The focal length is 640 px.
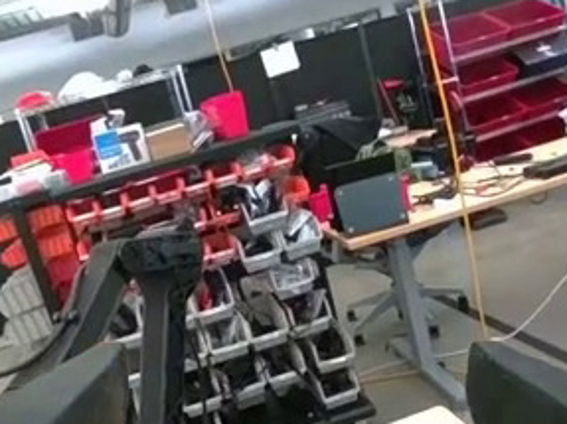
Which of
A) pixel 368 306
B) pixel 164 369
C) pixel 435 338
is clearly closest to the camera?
pixel 164 369

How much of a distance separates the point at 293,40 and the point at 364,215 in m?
3.169

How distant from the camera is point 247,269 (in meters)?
2.303

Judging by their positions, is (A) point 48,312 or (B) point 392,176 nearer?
(B) point 392,176

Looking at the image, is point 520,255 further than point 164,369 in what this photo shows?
Yes

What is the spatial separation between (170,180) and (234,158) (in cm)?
24.0

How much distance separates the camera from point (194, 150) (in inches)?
88.12

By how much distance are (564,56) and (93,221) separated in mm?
4472

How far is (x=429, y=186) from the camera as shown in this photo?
8.855 ft

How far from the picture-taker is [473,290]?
11.943ft

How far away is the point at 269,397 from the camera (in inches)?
91.95

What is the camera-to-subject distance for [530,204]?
511.1cm

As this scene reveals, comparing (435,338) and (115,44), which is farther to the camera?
(115,44)

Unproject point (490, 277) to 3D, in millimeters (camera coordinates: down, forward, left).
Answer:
(391, 3826, -1211)

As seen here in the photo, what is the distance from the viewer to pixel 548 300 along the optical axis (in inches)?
129.50

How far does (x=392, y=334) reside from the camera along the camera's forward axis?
10.664 ft

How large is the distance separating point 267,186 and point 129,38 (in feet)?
11.614

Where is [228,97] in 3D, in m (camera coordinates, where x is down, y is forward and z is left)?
(-0.408, 2.308, 0.205)

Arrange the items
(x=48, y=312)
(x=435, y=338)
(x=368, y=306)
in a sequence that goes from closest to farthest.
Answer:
1. (x=48, y=312)
2. (x=435, y=338)
3. (x=368, y=306)

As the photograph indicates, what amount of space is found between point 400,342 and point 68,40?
3.789 metres

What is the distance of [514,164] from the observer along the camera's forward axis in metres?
2.839

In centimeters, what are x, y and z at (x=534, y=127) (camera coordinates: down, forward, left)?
(-66.5, 528.3, -198.3)

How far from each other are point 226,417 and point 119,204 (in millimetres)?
886
